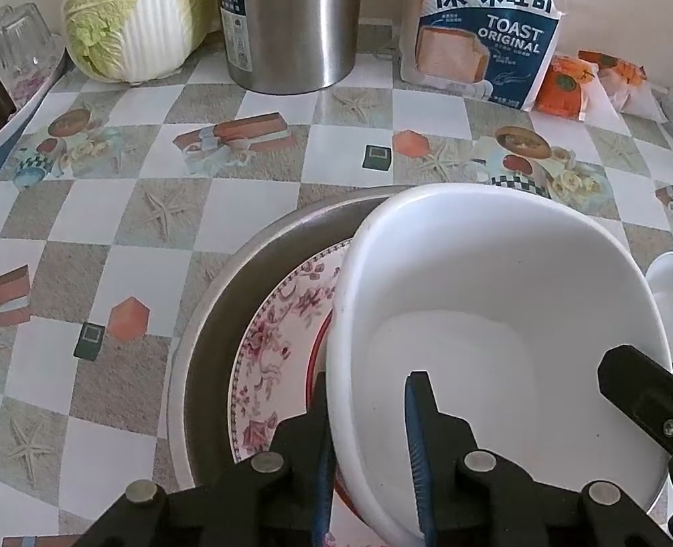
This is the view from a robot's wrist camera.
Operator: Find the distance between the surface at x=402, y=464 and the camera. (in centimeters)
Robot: ~13.3 centimetres
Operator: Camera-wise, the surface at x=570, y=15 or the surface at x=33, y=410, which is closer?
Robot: the surface at x=33, y=410
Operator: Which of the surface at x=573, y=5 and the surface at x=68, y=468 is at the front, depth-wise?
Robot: the surface at x=68, y=468
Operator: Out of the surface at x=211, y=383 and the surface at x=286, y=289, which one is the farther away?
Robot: the surface at x=286, y=289
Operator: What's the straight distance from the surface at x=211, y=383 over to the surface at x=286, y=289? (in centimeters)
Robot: ~5.7 centimetres
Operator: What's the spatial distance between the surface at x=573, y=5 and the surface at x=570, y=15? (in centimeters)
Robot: ~1.5 centimetres
